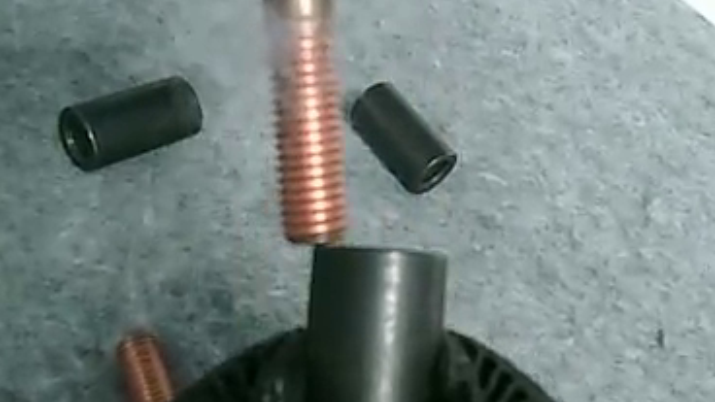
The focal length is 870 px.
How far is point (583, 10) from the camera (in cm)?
39.8
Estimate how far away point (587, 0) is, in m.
0.40
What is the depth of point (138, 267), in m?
0.22
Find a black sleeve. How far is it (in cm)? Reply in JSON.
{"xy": [368, 373], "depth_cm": 11.7}
